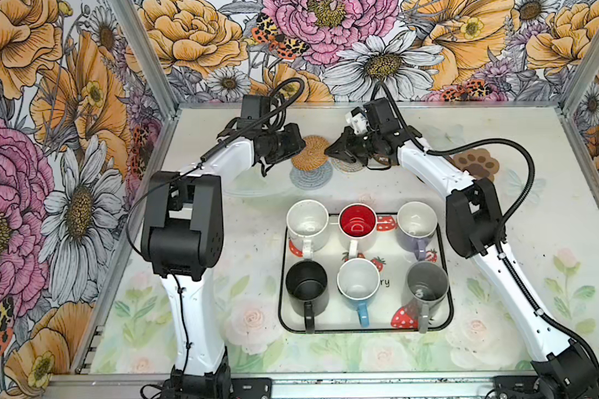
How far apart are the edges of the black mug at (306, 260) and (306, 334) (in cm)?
13.3
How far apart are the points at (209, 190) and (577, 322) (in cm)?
77.0
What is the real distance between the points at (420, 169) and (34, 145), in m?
0.710
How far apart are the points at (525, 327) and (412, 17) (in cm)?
74.6
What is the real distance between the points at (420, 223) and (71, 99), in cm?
78.7
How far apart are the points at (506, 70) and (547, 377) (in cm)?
80.4
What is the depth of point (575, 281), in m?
0.901
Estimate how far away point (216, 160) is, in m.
0.648
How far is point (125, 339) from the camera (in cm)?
82.3
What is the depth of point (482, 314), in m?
0.858
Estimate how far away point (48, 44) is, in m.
0.781
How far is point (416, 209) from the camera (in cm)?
91.8
